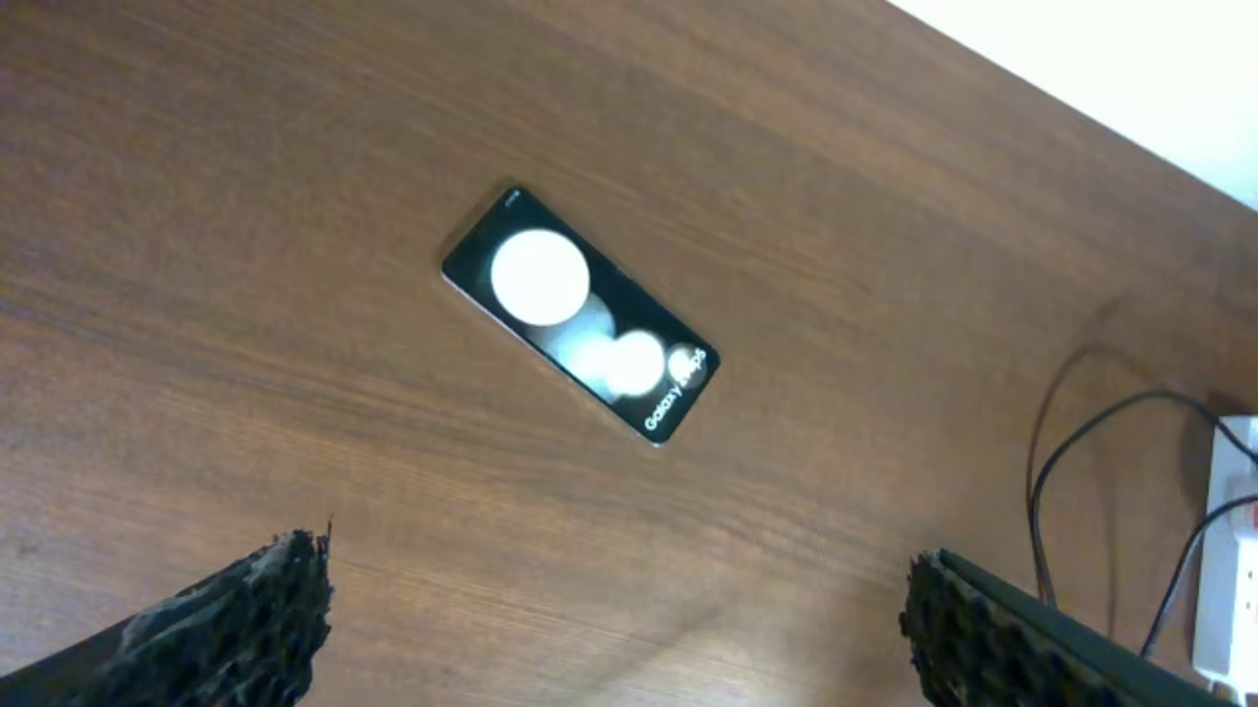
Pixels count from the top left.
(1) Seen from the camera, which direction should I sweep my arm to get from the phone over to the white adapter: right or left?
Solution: right
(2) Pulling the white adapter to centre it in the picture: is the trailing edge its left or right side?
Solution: right
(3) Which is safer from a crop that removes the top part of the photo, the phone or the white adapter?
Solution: the white adapter
